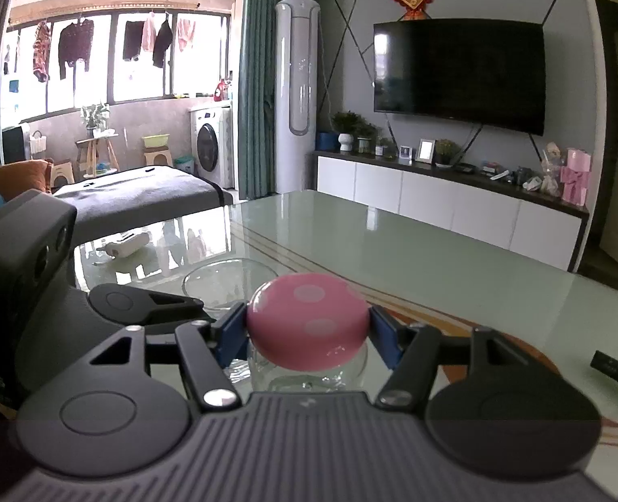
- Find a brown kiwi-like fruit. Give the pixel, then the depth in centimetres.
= No brown kiwi-like fruit visible
- Where in the image do you see any tabletop, and how far from the camera (in centimetres)?
= (427,265), 49 cm
